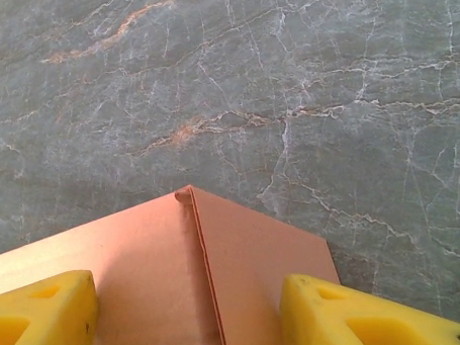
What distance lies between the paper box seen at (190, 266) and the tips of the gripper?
1.3 cm.
